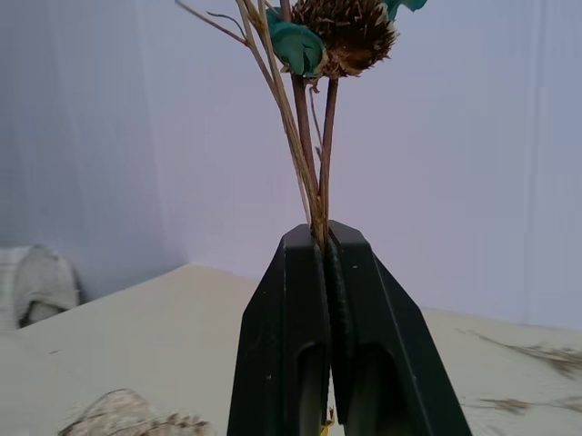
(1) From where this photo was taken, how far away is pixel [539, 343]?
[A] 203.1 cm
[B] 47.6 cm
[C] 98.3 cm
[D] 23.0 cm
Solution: [B] 47.6 cm
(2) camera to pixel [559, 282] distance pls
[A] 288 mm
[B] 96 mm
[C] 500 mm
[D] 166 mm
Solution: [C] 500 mm
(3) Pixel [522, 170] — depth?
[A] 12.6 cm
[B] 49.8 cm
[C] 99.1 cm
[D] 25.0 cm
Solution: [B] 49.8 cm
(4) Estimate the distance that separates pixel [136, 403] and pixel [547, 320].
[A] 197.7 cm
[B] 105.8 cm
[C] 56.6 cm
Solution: [C] 56.6 cm
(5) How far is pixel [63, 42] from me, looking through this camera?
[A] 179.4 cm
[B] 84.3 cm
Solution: [B] 84.3 cm
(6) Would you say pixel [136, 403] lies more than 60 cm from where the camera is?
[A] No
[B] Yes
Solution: [A] No
